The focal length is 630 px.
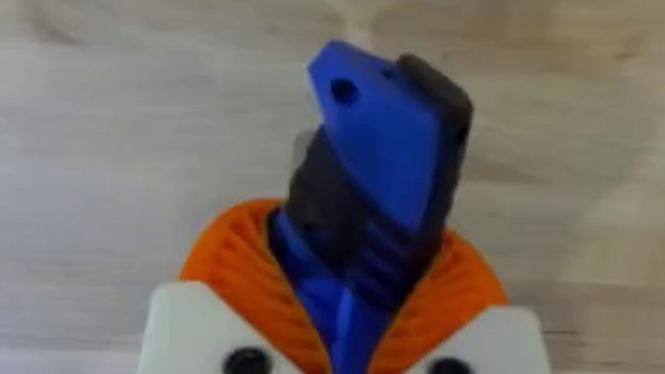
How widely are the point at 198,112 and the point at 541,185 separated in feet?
0.512

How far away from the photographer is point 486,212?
287 mm

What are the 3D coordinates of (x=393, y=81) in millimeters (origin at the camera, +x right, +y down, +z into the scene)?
(17, -29, 178)

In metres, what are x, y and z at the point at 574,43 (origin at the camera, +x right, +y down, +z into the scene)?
(0.103, -0.061, 0.270)

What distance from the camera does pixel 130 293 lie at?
290mm

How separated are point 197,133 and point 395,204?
0.423 ft

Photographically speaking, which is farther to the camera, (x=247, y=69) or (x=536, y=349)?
(x=247, y=69)

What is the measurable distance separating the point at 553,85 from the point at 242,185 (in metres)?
0.143

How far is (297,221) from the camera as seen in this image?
0.184 m

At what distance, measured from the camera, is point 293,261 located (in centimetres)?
18.4

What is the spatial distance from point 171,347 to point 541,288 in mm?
206

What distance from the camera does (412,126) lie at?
0.174 metres

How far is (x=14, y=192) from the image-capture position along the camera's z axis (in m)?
0.278

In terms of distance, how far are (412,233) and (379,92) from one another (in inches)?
1.59

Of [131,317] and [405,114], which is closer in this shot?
[405,114]

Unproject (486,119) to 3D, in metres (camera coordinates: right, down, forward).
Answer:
(0.068, -0.029, 0.277)

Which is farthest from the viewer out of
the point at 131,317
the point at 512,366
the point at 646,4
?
the point at 131,317

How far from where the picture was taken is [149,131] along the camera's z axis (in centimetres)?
27.4

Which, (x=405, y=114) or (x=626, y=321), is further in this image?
(x=626, y=321)

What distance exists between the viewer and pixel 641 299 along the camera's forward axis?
300 mm

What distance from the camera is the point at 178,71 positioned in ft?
0.880

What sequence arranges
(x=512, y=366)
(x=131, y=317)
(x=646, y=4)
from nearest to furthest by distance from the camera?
(x=512, y=366)
(x=646, y=4)
(x=131, y=317)

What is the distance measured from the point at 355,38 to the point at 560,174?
11.1 cm
